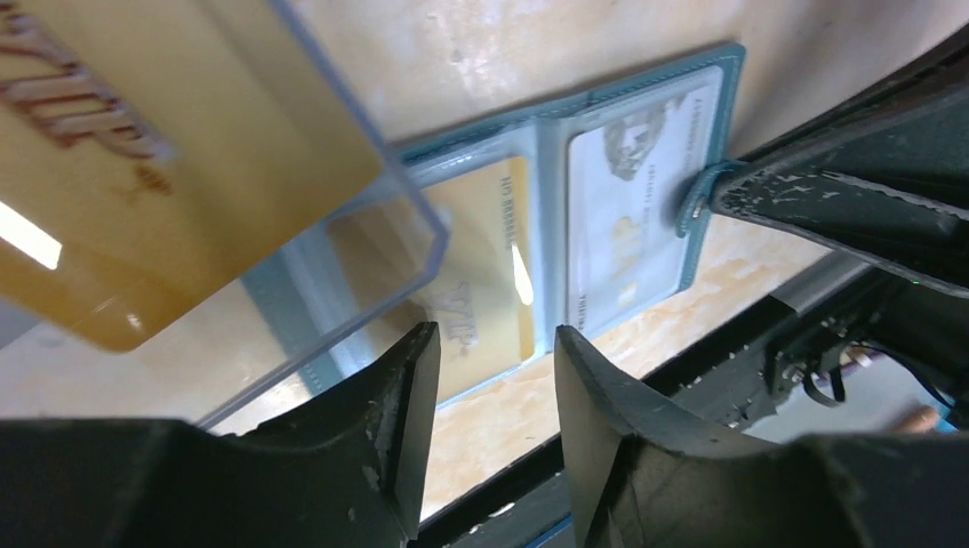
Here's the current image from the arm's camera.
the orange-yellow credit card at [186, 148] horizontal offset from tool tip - left by 4 centimeters
